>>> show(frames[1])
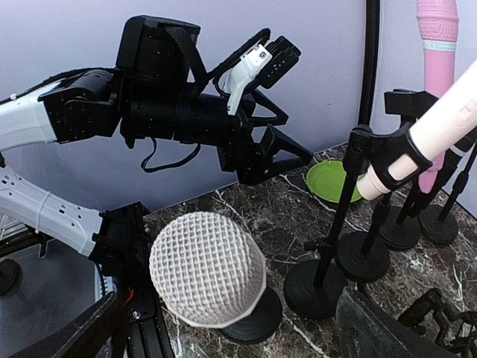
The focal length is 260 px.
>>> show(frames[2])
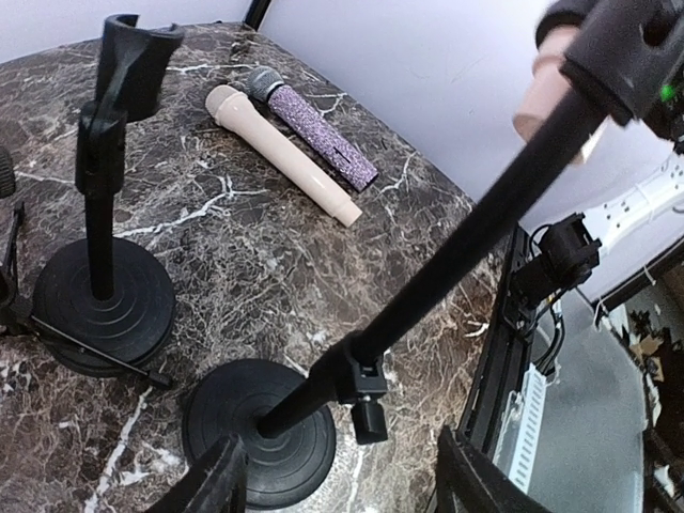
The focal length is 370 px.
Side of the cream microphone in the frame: left.
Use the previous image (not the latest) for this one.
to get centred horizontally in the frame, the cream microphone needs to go left.
